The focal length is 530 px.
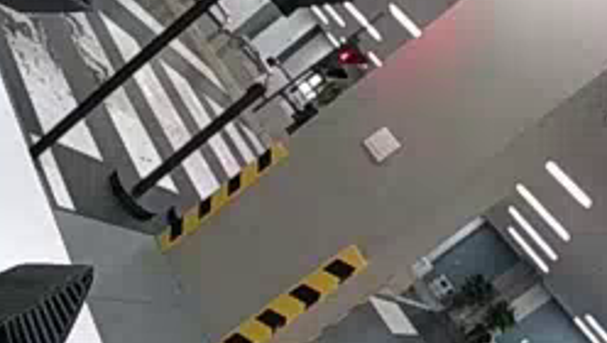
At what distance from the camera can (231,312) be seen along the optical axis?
7.981 feet

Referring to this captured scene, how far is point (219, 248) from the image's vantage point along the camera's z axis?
2547mm

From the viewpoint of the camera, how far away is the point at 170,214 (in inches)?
120.26

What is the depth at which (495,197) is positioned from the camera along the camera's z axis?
2757 millimetres

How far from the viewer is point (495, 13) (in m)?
2.388

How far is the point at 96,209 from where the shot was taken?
2370 millimetres

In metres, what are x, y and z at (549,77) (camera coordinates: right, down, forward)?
(1.015, -0.393, 2.222)

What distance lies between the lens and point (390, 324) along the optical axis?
690.7cm

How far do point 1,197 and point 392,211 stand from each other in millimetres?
1889

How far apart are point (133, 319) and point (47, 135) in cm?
80.6

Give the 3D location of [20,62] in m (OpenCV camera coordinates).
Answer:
(-1.475, -0.567, 2.661)

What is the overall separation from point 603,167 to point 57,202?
466.9cm

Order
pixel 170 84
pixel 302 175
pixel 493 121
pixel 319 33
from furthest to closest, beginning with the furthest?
1. pixel 319 33
2. pixel 170 84
3. pixel 302 175
4. pixel 493 121

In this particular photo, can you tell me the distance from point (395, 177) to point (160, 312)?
115.2 centimetres

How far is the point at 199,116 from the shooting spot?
538.7 centimetres

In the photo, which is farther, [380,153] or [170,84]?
[170,84]

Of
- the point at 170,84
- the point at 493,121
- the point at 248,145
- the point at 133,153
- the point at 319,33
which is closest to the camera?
the point at 493,121

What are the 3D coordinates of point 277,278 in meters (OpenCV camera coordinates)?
(-0.118, 0.470, 2.401)

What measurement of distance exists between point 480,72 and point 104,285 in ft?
5.881

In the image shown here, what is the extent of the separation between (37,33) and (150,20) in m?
3.485

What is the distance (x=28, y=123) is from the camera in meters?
2.330
